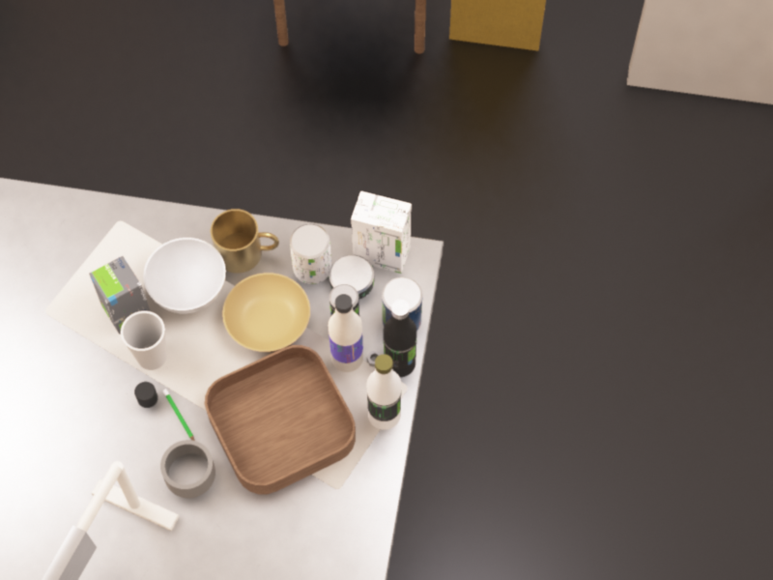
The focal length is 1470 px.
Q1. Is it the case that the spot at (x=271, y=294) lies farther from the camera than the spot at (x=87, y=84)? (yes/no)
A1. No

Q2. Estimate the distance that separates the bottle @ (x=401, y=339) and the cup @ (x=145, y=339). (Unit: m)
A2. 0.49m

Q3. What's the spatial distance between the pen @ (x=179, y=415) and the box @ (x=119, y=291), in m?
A3. 0.25m

Q4. What is the distance between the camera and the box @ (x=119, y=291), in m?
A4. 2.65m

Q5. For this image, determine the depth of the bottle @ (x=401, y=339). (Unit: m)
A5. 2.58m

Q6. the depth at the pen @ (x=179, y=415), in m?
A6. 2.67m

Q7. Estimate the real-world distance between the spot at (x=365, y=212) and the spot at (x=412, y=220). (Unit: m)
A7. 1.16m

